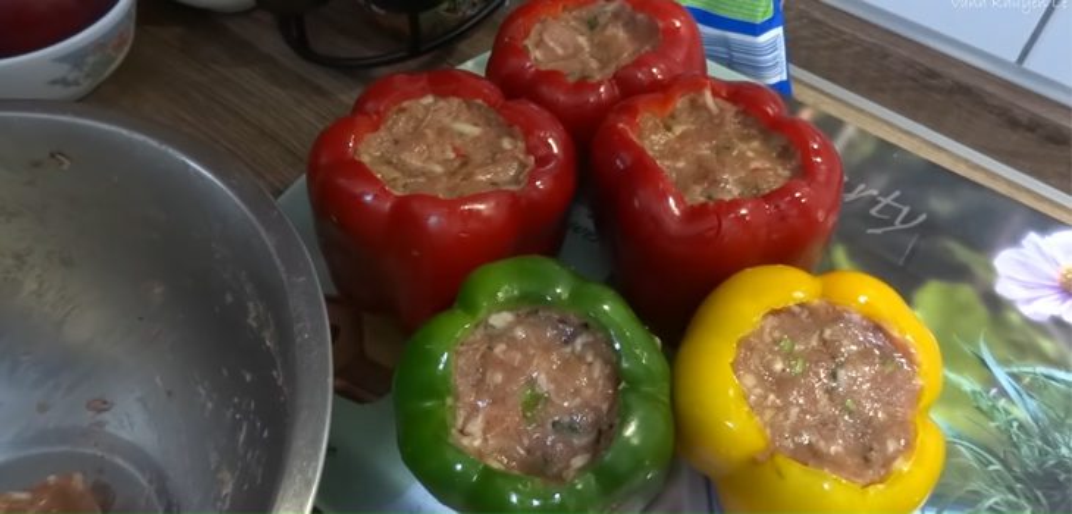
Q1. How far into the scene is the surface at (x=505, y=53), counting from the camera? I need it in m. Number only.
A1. 0.562

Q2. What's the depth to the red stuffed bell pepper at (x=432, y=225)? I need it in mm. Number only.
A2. 501

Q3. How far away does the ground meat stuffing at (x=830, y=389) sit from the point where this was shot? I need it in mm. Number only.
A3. 482

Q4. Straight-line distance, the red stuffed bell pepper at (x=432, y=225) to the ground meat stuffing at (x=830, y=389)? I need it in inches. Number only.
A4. 5.1

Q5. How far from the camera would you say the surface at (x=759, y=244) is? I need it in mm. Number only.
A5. 515

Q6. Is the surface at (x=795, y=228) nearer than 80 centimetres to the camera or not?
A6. yep

